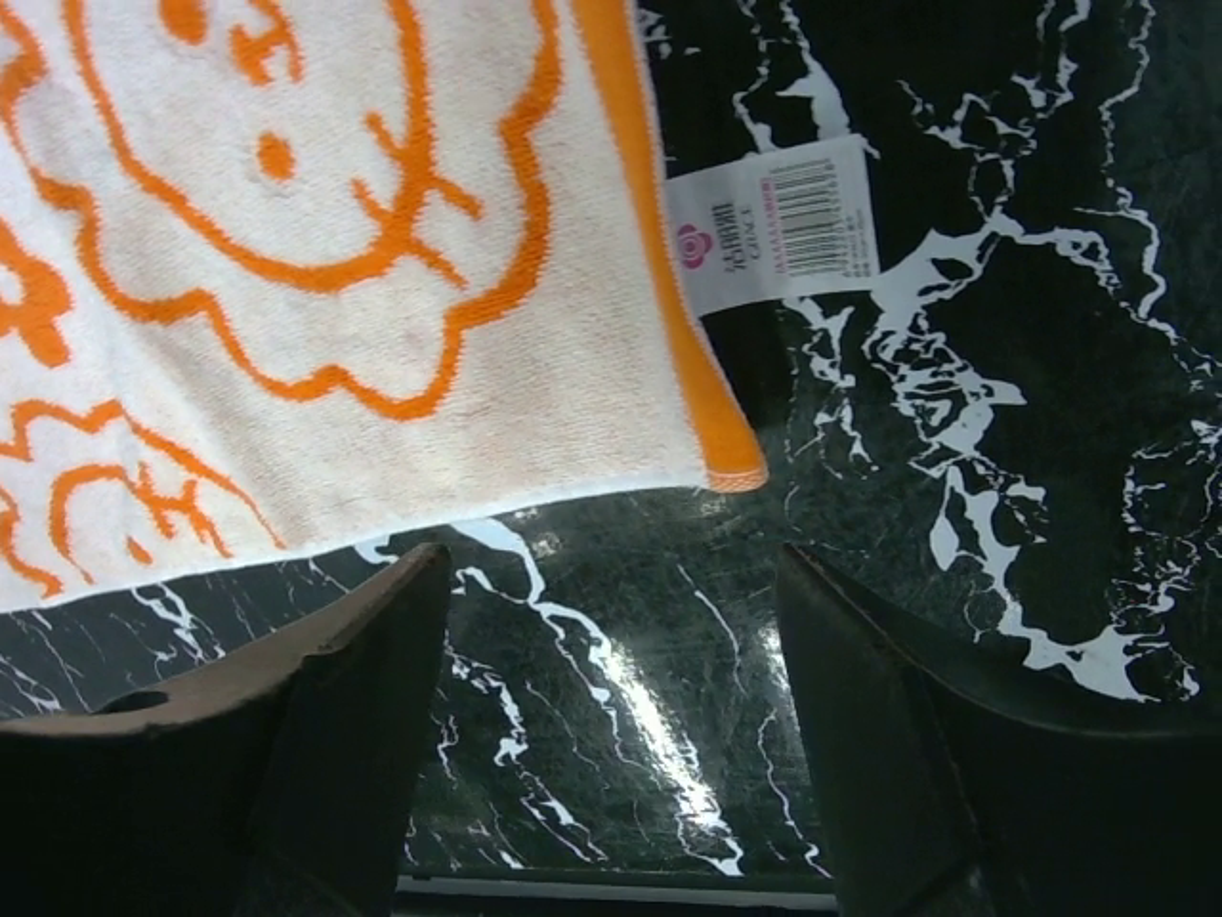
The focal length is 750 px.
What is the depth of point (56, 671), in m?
0.370
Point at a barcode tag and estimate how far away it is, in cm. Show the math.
Pixel: (774, 224)
Edge pixels: (763, 155), (785, 297)
Size in the image = √((785 - 763)² + (297 - 155)²) = 144 px
Actual size ≈ 3.0 cm
Depth = focal length × actual size / size in the image = 750 × 3.0 / 144 = 15.6 cm
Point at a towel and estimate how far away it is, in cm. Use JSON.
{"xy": [340, 291], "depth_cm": 19.4}
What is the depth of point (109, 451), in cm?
25.5
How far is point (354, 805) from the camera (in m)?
0.094
